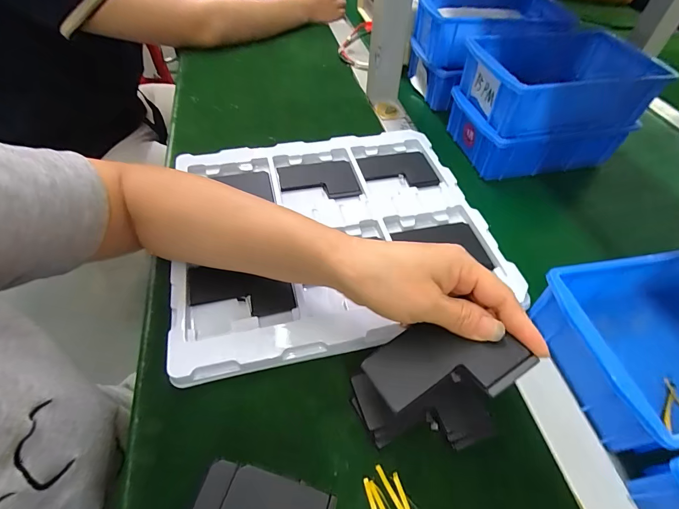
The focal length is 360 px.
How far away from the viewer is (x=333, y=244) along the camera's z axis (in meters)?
0.239

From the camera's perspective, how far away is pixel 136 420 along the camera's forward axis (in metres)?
0.264

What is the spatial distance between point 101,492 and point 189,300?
0.476 ft

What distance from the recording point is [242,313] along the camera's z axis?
0.315m

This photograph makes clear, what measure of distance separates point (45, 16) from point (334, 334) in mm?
713

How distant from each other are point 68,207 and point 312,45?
59.6 cm

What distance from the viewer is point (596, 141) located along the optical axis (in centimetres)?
43.7

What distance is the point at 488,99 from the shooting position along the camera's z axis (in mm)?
425

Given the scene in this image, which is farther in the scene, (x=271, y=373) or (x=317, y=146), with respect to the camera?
(x=317, y=146)

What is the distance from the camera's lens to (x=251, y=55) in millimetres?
621

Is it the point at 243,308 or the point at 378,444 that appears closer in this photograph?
the point at 378,444

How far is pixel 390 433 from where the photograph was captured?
0.854 ft

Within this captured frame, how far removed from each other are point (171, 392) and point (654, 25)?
0.847 metres

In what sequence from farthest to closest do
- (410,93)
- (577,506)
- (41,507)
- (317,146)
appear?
(410,93) → (317,146) → (577,506) → (41,507)

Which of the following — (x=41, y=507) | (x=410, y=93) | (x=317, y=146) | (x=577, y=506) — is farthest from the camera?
(x=410, y=93)

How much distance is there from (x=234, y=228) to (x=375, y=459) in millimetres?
196

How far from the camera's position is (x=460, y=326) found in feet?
0.750

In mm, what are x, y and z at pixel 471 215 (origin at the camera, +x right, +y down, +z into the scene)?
(144, -42, 391)

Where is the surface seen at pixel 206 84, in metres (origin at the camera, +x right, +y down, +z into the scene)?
(-0.211, -0.270, 0.567)

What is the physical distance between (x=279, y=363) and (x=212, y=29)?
2.083 feet

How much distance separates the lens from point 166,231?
28.8 cm

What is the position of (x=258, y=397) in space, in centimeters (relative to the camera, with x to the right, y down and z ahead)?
(-6.3, 11.2, 27.9)
